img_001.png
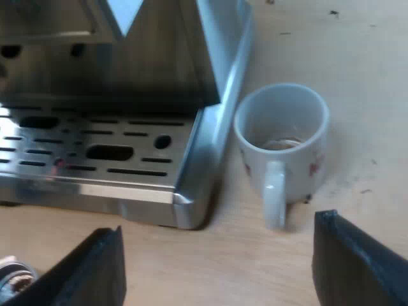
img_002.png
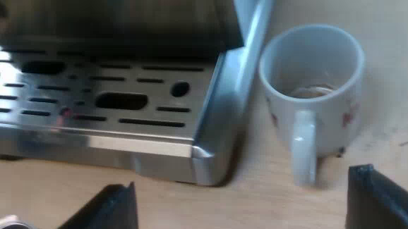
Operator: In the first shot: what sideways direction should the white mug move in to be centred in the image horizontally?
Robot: left
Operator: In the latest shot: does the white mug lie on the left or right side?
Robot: right
